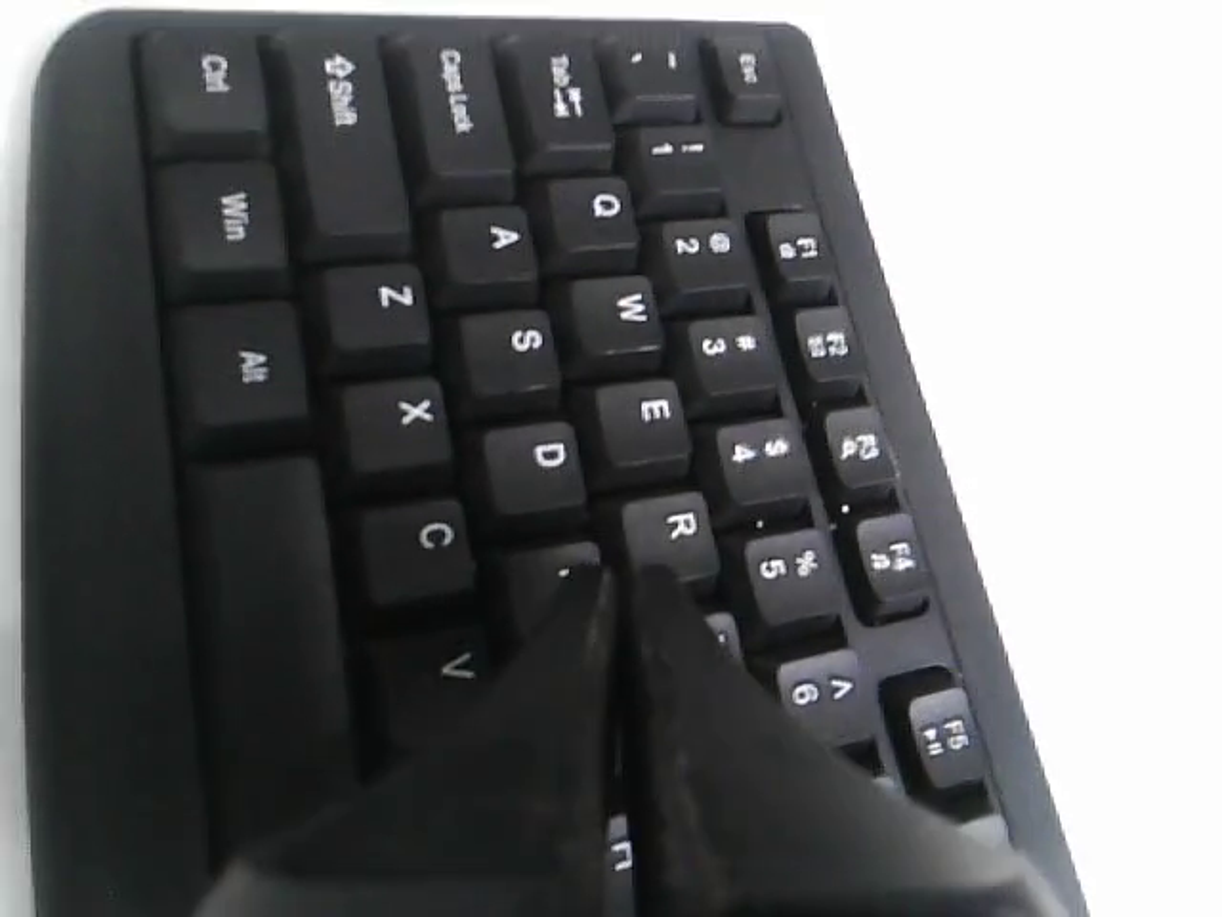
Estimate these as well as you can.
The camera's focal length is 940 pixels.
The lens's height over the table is 6 in.
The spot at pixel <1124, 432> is 0 in above the table.
